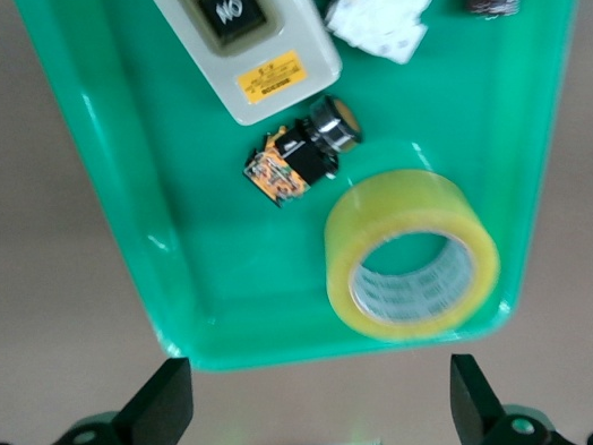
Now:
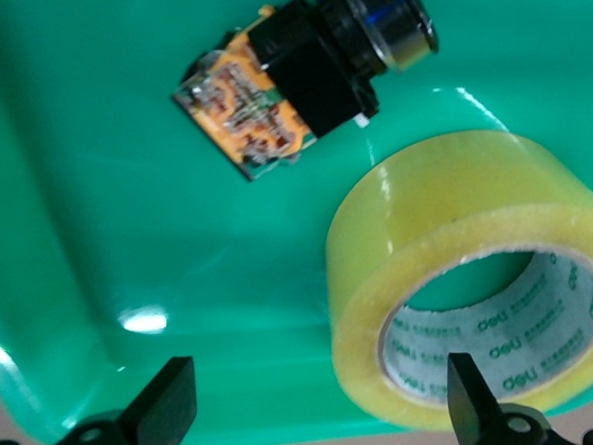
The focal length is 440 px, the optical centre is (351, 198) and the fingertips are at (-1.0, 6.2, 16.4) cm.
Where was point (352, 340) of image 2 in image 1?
[335, 282]
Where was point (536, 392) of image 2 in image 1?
[449, 316]
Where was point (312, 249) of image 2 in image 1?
[316, 240]
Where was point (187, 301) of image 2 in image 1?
[248, 276]
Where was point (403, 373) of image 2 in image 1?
[369, 305]
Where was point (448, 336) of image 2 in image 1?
[401, 288]
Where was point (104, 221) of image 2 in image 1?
[205, 234]
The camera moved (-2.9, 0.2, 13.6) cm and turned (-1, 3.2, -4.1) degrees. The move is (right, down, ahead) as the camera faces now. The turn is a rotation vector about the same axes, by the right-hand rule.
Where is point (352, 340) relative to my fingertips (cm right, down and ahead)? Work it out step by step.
Same point in image 1: (335, 282)
Lens distortion: small
Corrected for the turn = (335, 282) rotated by (1, -3.2, 4.1) degrees = (305, 272)
Parallax in y = 272 - 340 = -68 px
Pixels from centre = 272 - 198 = 74 px
Depth = (focal length * move down - pixels from centre * move ahead) / parallax = (440 * 0.2 - 74 * 13.6) / (-68) = (88 - 1006.4) / (-68) = -918.4 / (-68) = 13.5 cm
Right of the camera = (x - centre x) * depth / focal length = (352 - 351) * 13.5 / 440 = 0.0 cm
Down from the camera = (y - centre y) * depth / focal length = (340 - 198) * 13.5 / 440 = 4.4 cm
Offset = (right, down, depth) - fingertips = (0.0, 4.4, 13.5) - (-1.0, 6.2, 16.4) = (1.0, -1.8, -2.9) cm
Between the fingers? no
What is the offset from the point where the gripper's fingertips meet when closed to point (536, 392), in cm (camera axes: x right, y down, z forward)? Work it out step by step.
Same point in image 1: (449, 316)
Lens distortion: small
Corrected for the turn = (449, 316) rotated by (1, -3.2, 4.1) degrees = (415, 312)
Parallax in x = 415 - 536 = -121 px
Pixels from centre = 415 - 351 = 64 px
Depth = (focal length * move right - pixels from centre * move ahead) / parallax = (440 * (-2.9) - 64 * 13.6) / (-121) = (-1276 - 870.4) / (-121) = -2146.4 / (-121) = 17.7 cm
Right of the camera = (x - centre x) * depth / focal length = (536 - 351) * 17.7 / 440 = 7.4 cm
Down from the camera = (y - centre y) * depth / focal length = (392 - 198) * 17.7 / 440 = 7.8 cm
Offset = (right, down, depth) - fingertips = (7.4, 7.8, 17.7) - (-1.0, 6.2, 16.4) = (8.4, 1.6, 1.3) cm
Between the fingers? no
